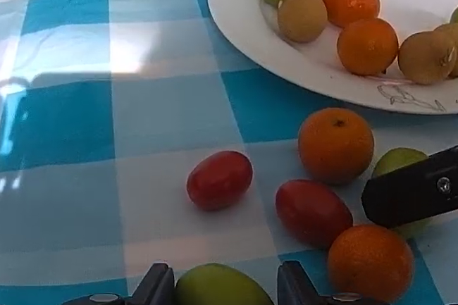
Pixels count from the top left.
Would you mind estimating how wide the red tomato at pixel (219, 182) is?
27 millimetres

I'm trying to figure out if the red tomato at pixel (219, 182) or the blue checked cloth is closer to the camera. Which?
the red tomato

